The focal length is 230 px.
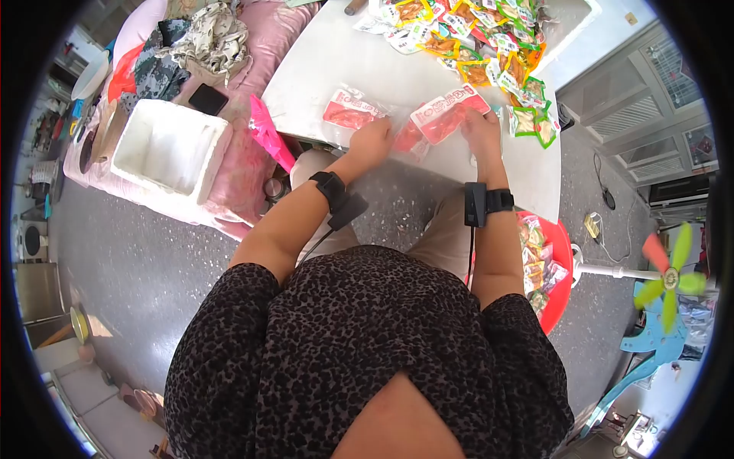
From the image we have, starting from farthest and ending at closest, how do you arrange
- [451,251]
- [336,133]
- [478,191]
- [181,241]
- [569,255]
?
1. [181,241]
2. [569,255]
3. [451,251]
4. [336,133]
5. [478,191]

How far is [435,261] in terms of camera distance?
0.499m

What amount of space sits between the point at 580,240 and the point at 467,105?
128.9cm

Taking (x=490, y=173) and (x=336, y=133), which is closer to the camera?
(x=490, y=173)

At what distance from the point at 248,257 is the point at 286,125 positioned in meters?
0.310

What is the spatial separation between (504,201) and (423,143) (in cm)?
20.3

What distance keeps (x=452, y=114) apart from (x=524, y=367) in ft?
1.319

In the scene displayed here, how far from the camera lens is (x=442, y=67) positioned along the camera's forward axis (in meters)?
0.463

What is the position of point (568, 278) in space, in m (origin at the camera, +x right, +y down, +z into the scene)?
(0.942, 0.227, 0.782)

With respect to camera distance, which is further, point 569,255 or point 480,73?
point 569,255

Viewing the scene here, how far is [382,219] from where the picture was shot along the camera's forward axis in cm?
91.3

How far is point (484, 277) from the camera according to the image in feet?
1.090

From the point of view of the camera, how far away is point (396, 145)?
441 mm

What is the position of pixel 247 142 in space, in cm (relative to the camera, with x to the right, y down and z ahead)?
(-31.7, -22.9, 52.6)

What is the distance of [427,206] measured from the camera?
37.34 inches

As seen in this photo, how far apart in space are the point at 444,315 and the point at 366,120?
0.384 m

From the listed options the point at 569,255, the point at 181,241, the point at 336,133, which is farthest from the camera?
the point at 181,241

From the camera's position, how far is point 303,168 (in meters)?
0.465

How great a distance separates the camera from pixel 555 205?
468 mm

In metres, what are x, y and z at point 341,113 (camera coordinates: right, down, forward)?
(-0.055, -0.240, 0.438)

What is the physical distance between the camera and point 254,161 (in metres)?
0.582

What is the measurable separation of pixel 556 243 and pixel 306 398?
46.31 inches

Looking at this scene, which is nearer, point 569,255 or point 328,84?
point 328,84
